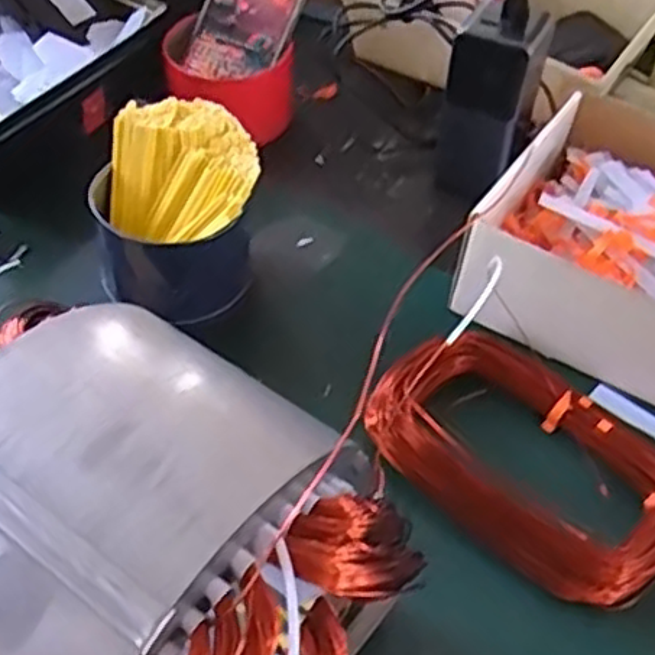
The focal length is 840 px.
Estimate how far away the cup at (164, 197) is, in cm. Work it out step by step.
Edges: (173, 97), (173, 324)
Physical size ~ 14.5 cm
Size in pixels = 324 - 97 = 227 px
Distance = focal length * physical size / size in pixels = 840 * 14.5 / 227 = 53.7 cm
